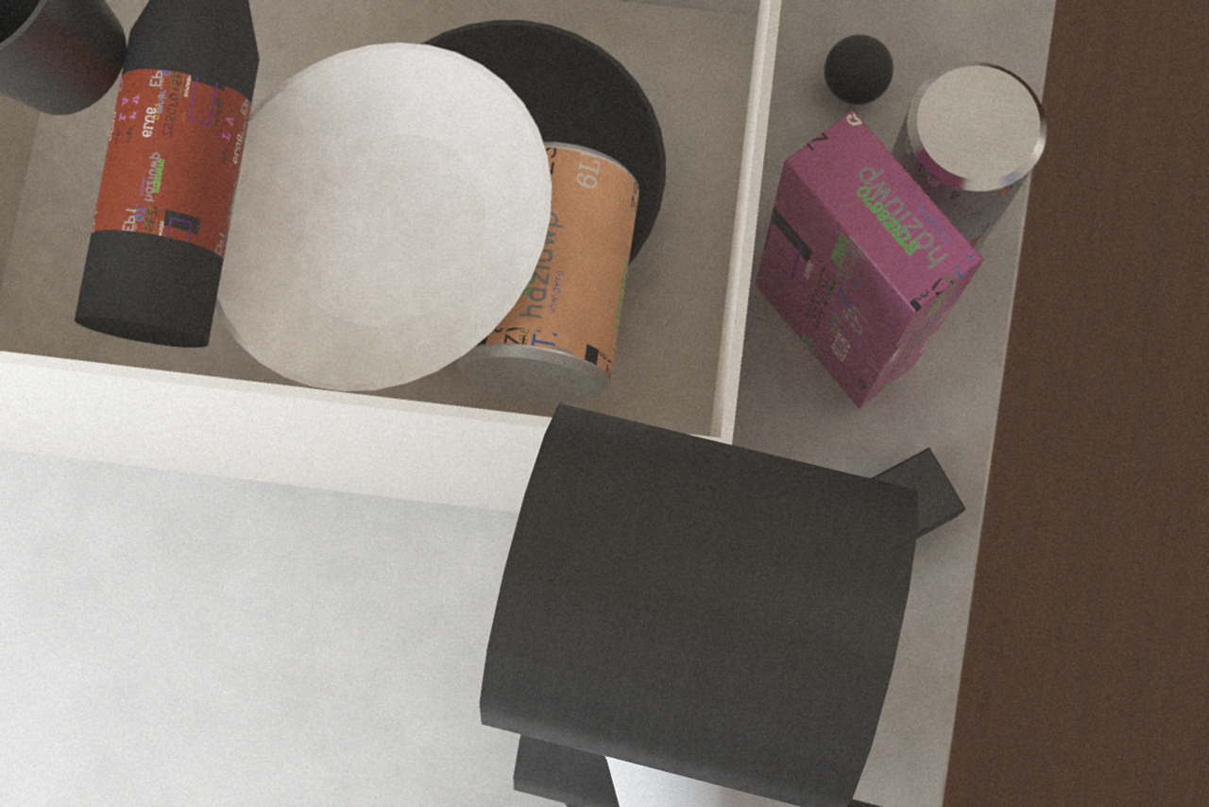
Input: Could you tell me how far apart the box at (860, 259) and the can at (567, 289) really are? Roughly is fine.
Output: 138 millimeters
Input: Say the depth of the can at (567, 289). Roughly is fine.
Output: 760 millimeters
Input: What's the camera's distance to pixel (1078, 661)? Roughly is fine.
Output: 1643 millimeters
